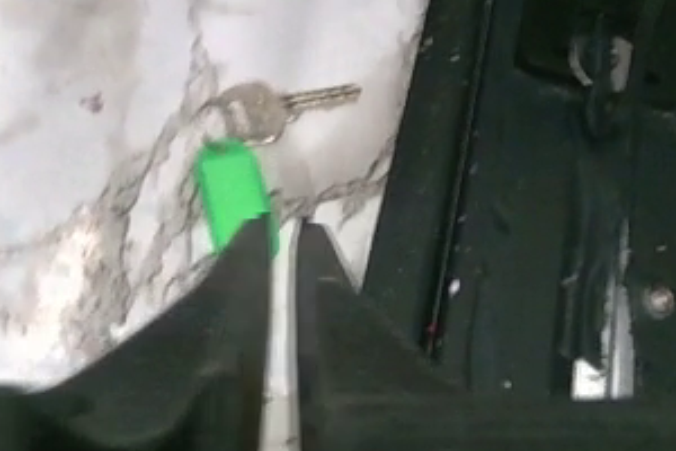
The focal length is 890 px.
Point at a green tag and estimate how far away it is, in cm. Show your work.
Position in the image: (228, 167)
Opposite edges: (200, 201), (263, 182)
Apparent size = √((263 - 200)² + (201 - 182)²) = 66 px
Actual size ≈ 2.2 cm
Depth = focal length · actual size / apparent size = 890 · 2.2 / 66 = 29.7 cm
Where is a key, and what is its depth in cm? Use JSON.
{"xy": [258, 113], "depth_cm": 32.3}
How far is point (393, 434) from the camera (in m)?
0.033
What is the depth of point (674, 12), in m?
0.379
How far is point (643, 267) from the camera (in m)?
0.319
